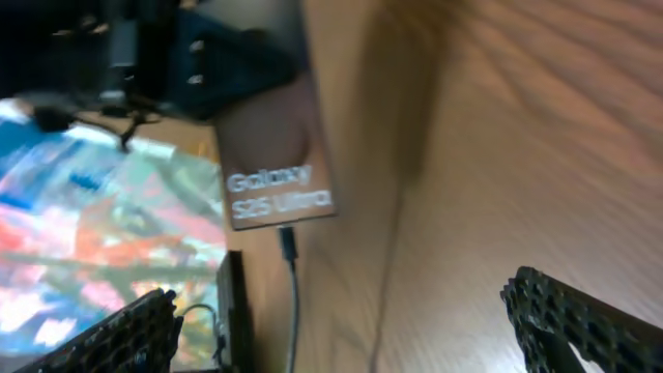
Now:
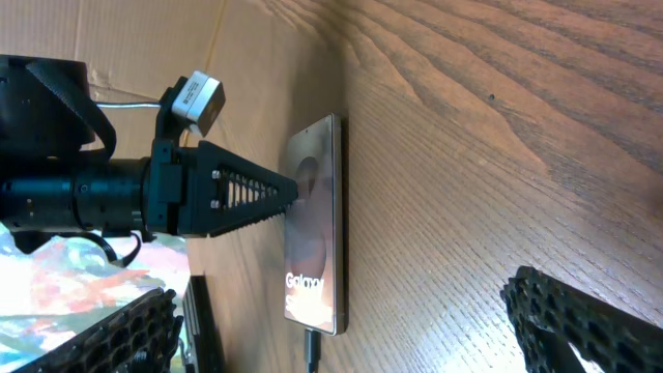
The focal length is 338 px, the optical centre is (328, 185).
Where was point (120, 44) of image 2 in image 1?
hidden
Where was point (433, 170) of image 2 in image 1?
[531, 184]
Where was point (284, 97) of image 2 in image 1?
[351, 84]
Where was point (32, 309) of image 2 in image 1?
[76, 256]
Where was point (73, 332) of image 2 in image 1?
[108, 283]
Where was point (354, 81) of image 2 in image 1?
[440, 76]
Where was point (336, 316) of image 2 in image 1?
moved
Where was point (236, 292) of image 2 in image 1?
[275, 274]
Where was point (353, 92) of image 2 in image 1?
[437, 88]
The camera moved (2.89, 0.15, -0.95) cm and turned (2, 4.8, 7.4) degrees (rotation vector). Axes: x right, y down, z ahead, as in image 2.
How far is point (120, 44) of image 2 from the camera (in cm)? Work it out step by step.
Match in image 1: hidden, so can't triangulate
Depth by eye ≈ 60.6 cm
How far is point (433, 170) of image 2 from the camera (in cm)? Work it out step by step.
Match in image 1: (531, 184)
Lens distortion: small
With the camera's turn undone = (531, 184) rotated by (-2, -4.8, -7.4) degrees = (493, 172)
Parallax in x = 493 - 433 = 60 px
Pixels from centre = 493 - 328 = 165 px
Depth = (focal length × move right - pixels from centre × move ahead) / parallax = (338 × 2.89 - 165 × (-0.95)) / 60 = (976.82 - (-156.75)) / 60 = 1133.57 / 60 = 18.9 cm
